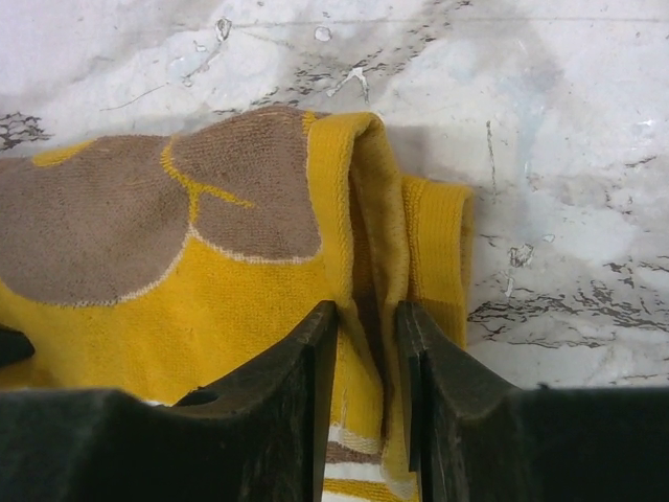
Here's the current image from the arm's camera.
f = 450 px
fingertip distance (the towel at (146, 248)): 9.2 cm
